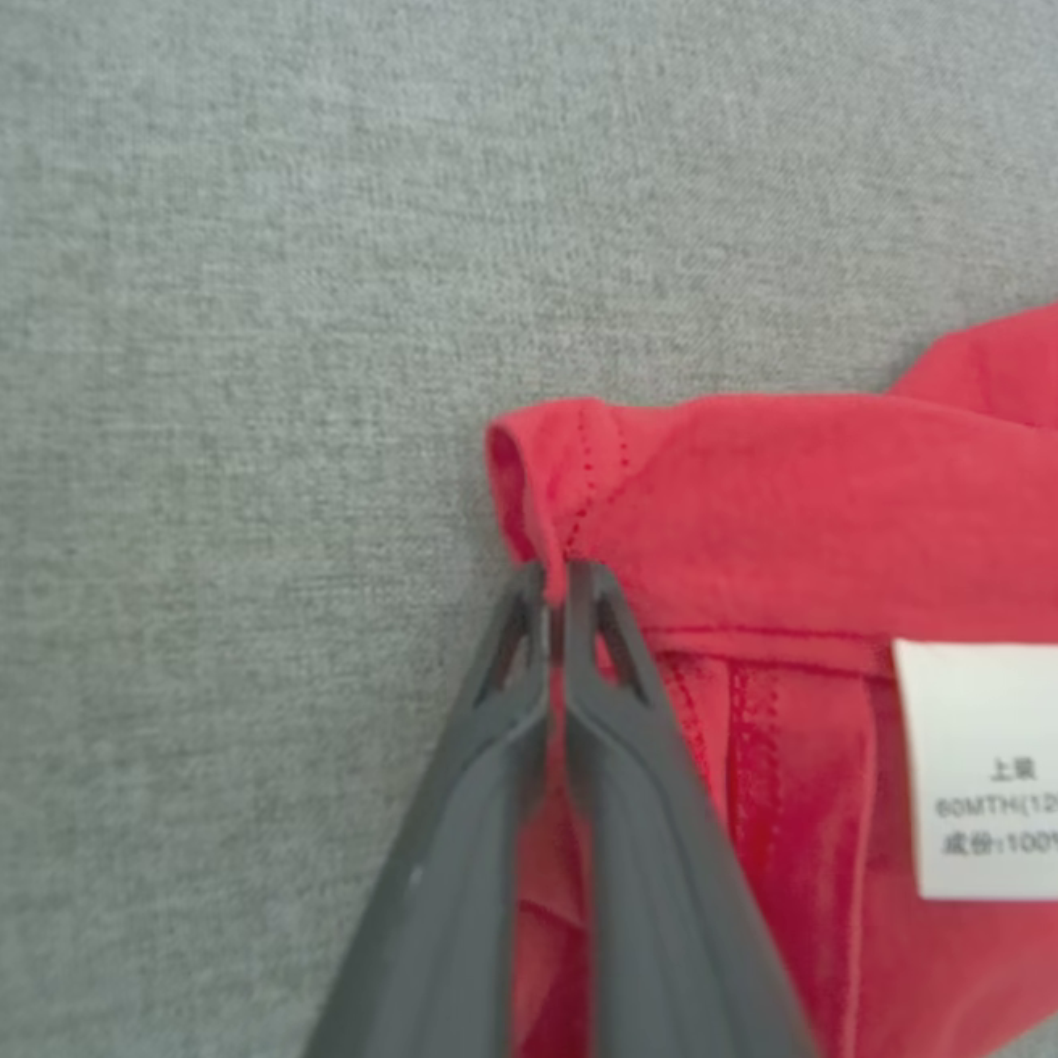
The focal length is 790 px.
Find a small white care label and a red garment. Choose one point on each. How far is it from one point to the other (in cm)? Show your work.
Small white care label: pixel (1020, 797), depth ≈ 9.2 cm
Red garment: pixel (1055, 499), depth ≈ 10.6 cm
Gap across the image ≈ 3.8 cm
Depth gap = 10.6 - 9.2 = 1.4 cm
Total distance = sqrt(gap across the image^2 + depth gap^2) = sqrt(3.8^2 + 1.4^2) = 4.0 cm
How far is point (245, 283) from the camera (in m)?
0.094
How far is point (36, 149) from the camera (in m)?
0.088
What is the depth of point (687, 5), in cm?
12.7
